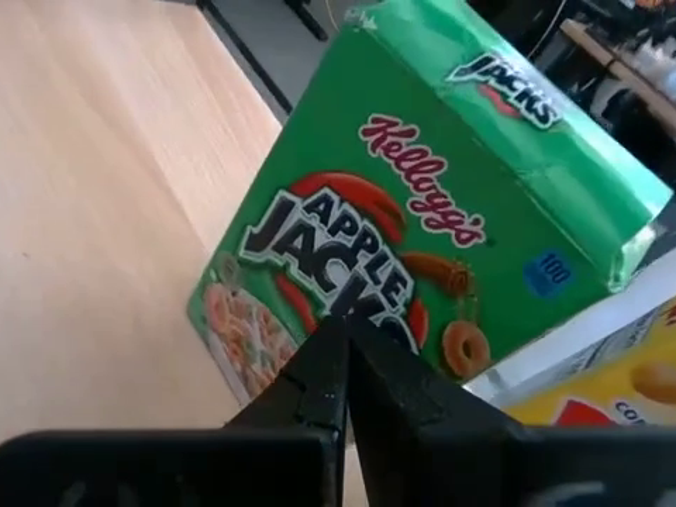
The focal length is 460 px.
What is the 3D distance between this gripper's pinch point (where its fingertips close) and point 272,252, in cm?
3.1

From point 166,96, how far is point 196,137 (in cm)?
3.2

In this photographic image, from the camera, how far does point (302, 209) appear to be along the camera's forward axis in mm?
112

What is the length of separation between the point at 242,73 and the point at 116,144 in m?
0.118

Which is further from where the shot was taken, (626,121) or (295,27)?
(295,27)

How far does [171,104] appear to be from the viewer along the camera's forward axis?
0.770 ft

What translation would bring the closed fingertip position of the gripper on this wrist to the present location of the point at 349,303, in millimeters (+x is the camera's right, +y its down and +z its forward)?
(0, -7, 0)

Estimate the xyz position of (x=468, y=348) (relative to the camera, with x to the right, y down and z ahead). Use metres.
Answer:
(0.026, 0.019, 0.094)

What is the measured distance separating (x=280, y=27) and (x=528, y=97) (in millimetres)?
2888

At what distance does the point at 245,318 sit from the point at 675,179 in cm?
264.4

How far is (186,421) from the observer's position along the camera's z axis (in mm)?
145

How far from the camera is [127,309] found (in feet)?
0.522

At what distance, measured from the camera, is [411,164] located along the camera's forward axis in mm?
93

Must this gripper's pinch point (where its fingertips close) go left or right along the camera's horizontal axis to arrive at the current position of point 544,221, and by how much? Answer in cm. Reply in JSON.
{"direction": "right", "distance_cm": 3.2}

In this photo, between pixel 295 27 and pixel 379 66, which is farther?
pixel 295 27

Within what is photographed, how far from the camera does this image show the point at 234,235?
0.133m

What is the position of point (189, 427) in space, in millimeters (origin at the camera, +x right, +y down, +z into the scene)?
(-50, 58, 149)

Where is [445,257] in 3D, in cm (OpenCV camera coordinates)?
(2.1, 0.1, 9.3)

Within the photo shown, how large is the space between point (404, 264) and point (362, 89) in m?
0.037

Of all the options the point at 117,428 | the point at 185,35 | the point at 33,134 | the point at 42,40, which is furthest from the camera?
the point at 185,35

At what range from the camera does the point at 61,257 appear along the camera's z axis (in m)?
0.157

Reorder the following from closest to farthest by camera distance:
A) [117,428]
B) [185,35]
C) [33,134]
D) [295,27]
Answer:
[117,428]
[33,134]
[185,35]
[295,27]

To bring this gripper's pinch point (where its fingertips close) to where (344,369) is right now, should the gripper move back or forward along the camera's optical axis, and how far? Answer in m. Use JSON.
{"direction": "back", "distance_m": 0.033}

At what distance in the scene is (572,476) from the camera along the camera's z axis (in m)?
0.036

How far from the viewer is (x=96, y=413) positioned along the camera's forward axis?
0.133 m

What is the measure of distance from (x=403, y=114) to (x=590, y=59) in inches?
127.46

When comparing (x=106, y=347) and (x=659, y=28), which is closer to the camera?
(x=106, y=347)
